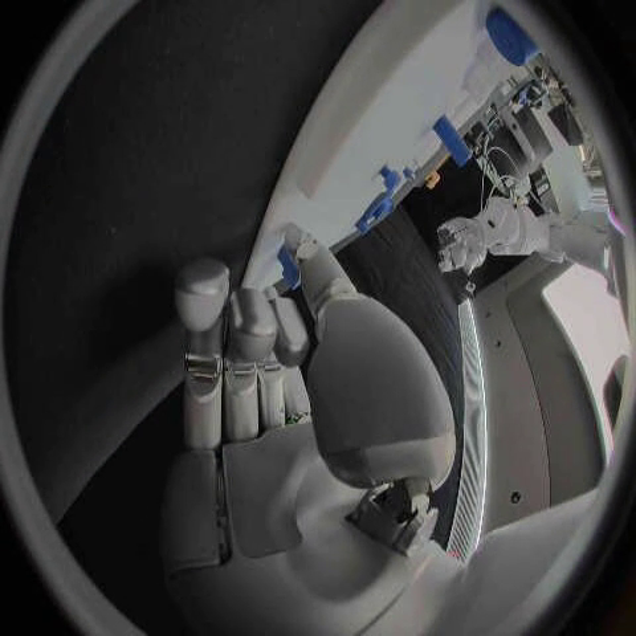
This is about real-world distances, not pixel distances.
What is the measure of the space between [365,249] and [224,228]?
1.22 meters

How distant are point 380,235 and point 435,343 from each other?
90.5cm

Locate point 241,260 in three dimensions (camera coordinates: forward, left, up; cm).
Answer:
(11.2, 4.7, 3.1)

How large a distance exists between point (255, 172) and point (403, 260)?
1743 millimetres

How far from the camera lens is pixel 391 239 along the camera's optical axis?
60.28 inches

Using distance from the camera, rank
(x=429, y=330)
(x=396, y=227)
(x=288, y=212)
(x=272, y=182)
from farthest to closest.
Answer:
(x=396, y=227) > (x=429, y=330) > (x=288, y=212) > (x=272, y=182)

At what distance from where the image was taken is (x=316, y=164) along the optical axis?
0.07m

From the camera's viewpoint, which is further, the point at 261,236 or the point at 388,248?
the point at 388,248

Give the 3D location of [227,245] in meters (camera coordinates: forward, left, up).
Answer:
(0.088, 0.046, 0.032)

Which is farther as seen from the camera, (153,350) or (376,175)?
(376,175)

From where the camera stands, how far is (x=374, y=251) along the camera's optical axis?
4.092ft

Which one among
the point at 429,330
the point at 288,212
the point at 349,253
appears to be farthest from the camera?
the point at 429,330

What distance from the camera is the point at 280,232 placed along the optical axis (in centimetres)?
11.1

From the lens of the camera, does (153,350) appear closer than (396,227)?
Yes

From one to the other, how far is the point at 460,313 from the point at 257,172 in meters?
3.24

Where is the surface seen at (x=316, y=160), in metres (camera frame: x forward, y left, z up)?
(0.064, -0.001, 0.053)

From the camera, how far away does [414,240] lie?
1997 millimetres

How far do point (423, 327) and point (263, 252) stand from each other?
152.2 cm

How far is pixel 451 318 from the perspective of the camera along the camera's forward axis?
1900mm

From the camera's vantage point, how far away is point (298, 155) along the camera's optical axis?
0.214ft

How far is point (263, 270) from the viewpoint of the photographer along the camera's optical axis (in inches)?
5.62

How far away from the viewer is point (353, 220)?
0.25 meters

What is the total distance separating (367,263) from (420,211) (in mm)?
2038
